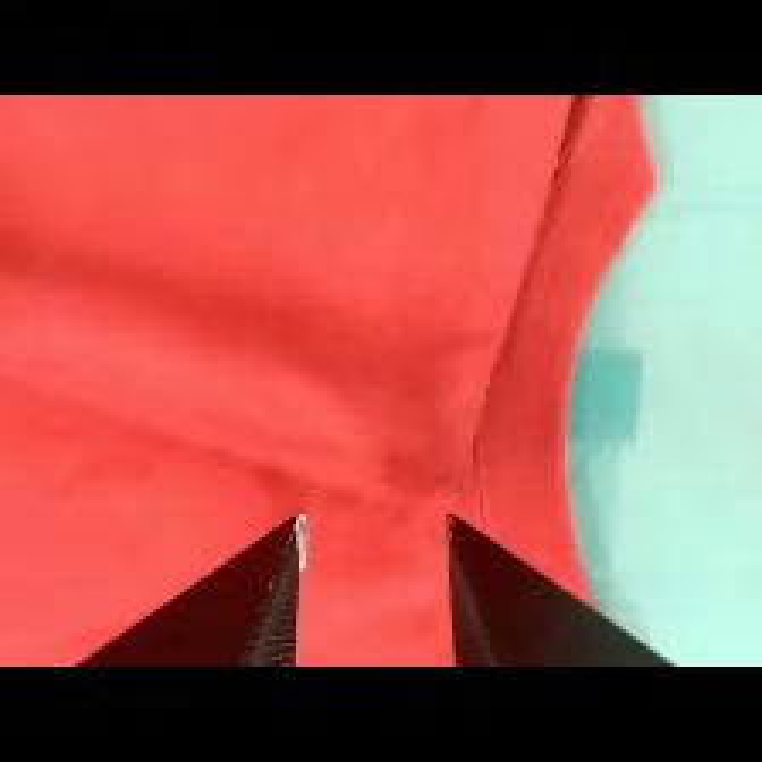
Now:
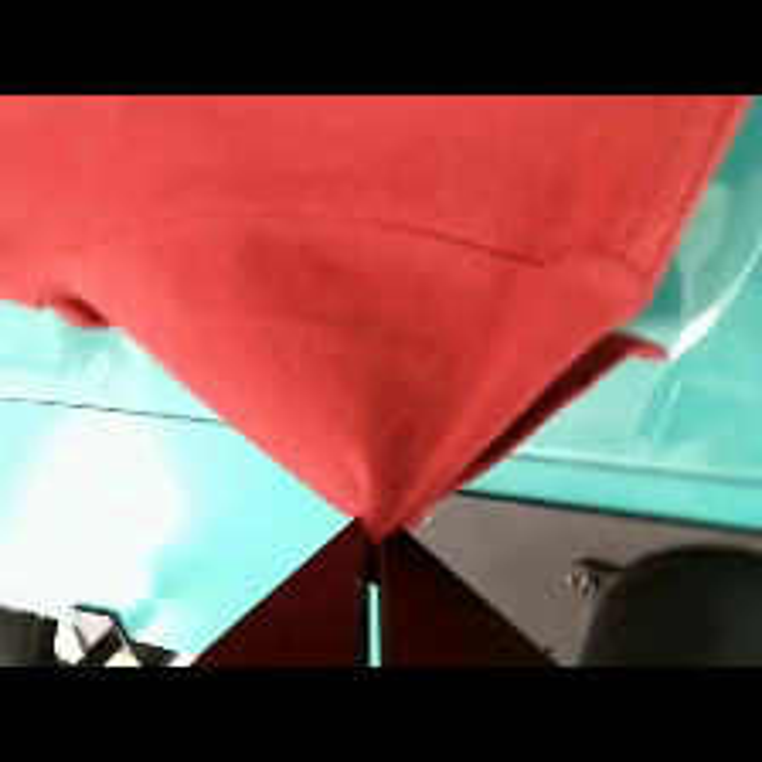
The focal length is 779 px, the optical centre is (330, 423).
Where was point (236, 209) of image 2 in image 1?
out of view
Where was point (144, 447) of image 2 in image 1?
out of view
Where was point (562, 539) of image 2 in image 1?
out of view
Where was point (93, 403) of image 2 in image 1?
out of view
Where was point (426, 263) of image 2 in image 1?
out of view
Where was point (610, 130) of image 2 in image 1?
out of view
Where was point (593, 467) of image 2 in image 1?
out of view
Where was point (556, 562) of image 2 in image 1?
out of view
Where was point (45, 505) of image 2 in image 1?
out of view
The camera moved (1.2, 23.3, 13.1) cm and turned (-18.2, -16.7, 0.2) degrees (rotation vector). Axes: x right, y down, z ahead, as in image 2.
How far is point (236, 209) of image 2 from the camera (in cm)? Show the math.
Same point in image 1: out of view, so can't triangulate
Estimated depth: about 26.4 cm
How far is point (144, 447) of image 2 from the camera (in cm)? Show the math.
Same point in image 1: out of view, so can't triangulate
Estimated depth: about 38.1 cm
